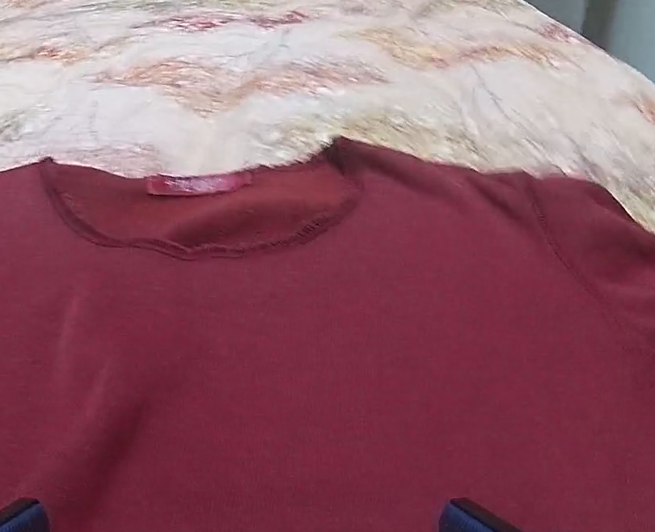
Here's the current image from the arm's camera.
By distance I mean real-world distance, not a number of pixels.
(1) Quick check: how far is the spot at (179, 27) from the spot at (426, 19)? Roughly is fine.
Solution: 36 centimetres.
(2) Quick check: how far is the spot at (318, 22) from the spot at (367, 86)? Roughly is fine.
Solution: 32 centimetres.
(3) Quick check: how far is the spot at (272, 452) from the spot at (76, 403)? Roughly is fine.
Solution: 7 centimetres.
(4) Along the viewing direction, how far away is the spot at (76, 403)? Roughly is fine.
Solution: 18 centimetres.
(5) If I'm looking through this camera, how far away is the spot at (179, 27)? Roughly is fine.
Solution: 75 centimetres.
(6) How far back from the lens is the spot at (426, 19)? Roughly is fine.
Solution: 85 centimetres.
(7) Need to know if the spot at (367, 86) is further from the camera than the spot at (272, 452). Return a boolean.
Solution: True
